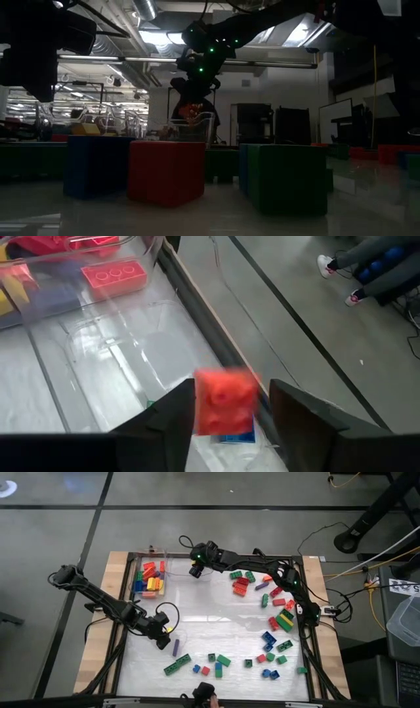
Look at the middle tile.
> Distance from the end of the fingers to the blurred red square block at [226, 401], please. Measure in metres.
Around 0.015 m.
